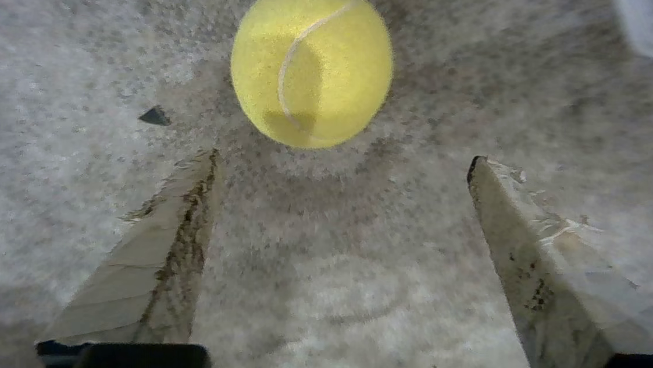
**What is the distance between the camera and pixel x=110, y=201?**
Approx. 23.5 cm

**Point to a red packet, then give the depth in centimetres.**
Not found

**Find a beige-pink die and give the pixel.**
Not in this picture

